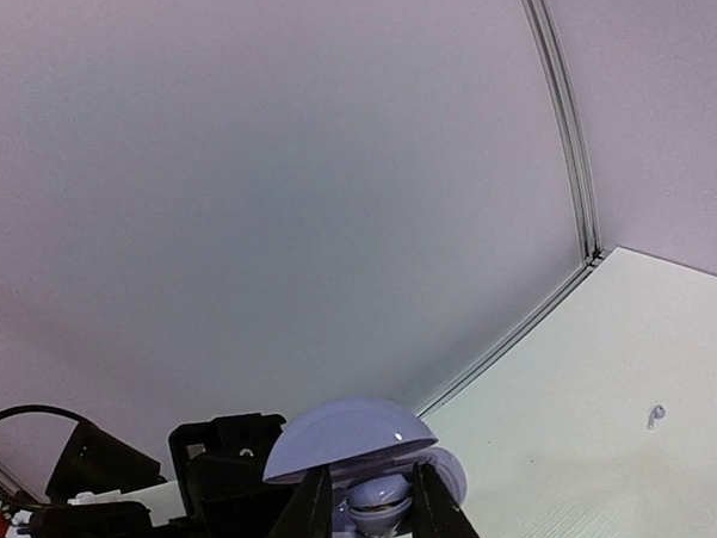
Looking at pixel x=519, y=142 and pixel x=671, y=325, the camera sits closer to pixel x=671, y=325.
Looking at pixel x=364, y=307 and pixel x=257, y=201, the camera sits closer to pixel x=257, y=201.
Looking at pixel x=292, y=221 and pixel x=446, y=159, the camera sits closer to pixel x=292, y=221.
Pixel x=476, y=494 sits 41.5 cm from the camera.
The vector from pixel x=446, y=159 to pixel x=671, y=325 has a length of 41.3 cm.
